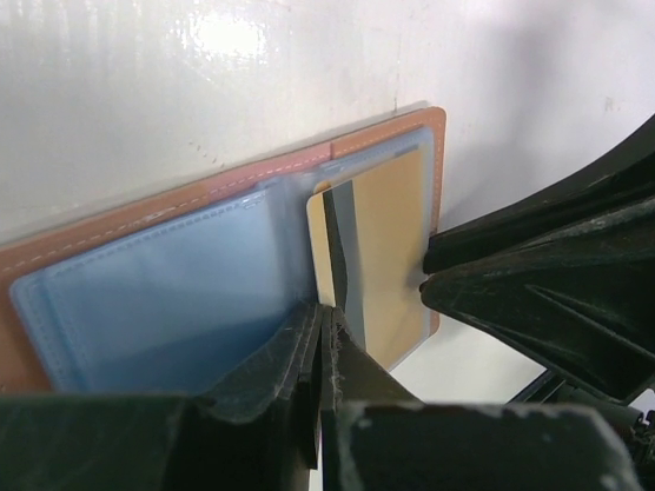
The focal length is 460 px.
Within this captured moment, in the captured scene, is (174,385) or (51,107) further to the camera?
(174,385)

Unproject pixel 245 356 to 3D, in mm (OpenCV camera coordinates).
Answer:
(-24, 33, 138)

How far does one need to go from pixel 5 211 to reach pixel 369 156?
102mm

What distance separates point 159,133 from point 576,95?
258mm

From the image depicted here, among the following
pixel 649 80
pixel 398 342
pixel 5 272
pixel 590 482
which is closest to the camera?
pixel 590 482

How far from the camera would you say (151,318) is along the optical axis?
0.373 ft

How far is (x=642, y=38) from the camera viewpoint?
0.330 metres

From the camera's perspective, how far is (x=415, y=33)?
0.163 meters

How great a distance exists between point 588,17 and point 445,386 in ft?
0.728

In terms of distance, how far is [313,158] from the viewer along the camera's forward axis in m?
0.142

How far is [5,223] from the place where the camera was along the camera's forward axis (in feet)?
0.304

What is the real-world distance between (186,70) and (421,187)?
0.321 feet

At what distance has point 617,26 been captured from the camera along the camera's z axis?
29.2 centimetres

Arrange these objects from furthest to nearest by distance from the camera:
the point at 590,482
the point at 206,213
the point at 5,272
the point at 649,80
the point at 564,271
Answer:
the point at 649,80, the point at 564,271, the point at 206,213, the point at 5,272, the point at 590,482

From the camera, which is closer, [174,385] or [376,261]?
[174,385]

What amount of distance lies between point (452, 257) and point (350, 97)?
8.0 cm

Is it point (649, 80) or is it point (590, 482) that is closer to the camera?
point (590, 482)

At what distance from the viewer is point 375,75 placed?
15.4cm

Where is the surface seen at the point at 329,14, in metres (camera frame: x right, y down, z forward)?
(0.001, -0.067, 0.136)

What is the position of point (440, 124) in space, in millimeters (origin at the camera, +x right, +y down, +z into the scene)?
(44, -48, 182)

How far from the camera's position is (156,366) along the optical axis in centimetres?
11.7

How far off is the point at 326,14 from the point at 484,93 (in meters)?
0.097

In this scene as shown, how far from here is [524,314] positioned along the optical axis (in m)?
0.167
